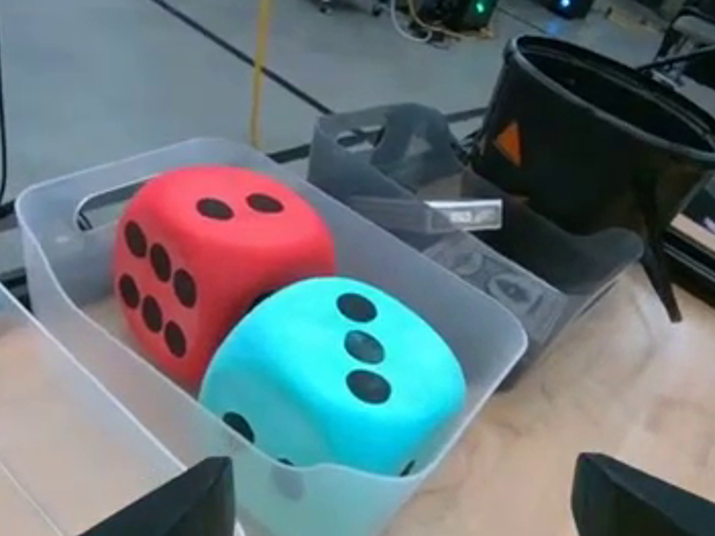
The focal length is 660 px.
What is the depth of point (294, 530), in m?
0.25
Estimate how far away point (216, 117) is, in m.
2.42
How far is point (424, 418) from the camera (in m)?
0.24
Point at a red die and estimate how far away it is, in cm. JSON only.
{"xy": [223, 239], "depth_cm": 27.3}
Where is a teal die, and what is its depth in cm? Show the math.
Pixel: (337, 378)
Endpoints: (243, 318), (435, 446)
Span in the image = √((435 − 243)² + (446 − 318)²) = 231 px
True span ≈ 8.4 cm
Depth = focal length × true span ÷ span in the image = 660 × 8.4 ÷ 231 = 24.0 cm
